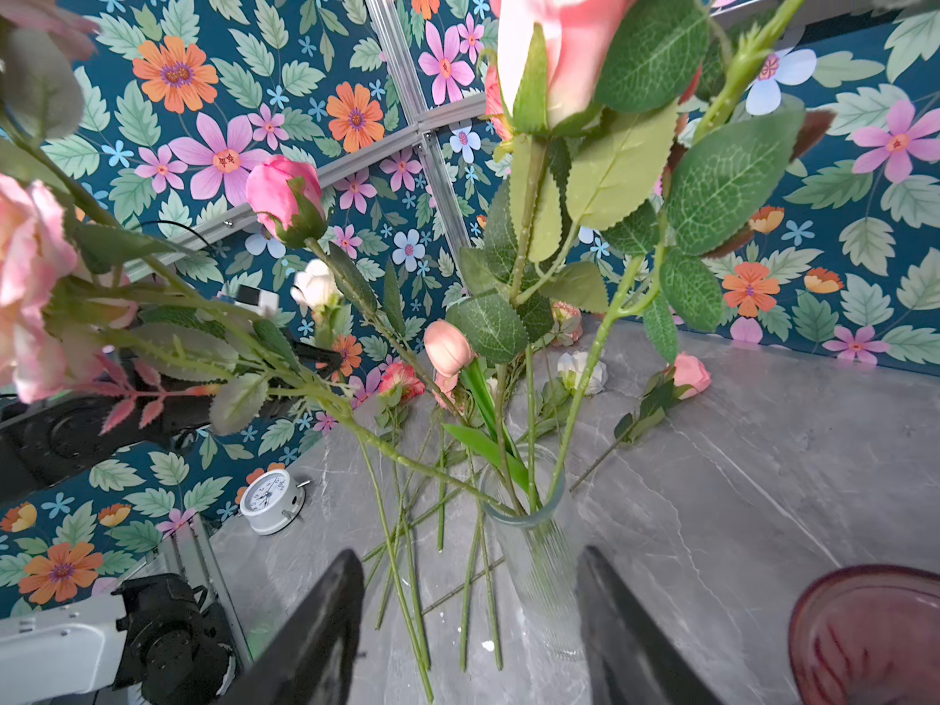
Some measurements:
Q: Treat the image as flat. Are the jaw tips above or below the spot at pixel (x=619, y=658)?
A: above
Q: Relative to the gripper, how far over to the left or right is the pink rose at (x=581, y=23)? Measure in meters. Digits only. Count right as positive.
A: 0.035
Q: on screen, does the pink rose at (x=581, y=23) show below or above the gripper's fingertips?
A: above
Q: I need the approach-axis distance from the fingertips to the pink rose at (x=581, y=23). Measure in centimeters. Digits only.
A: 8.0
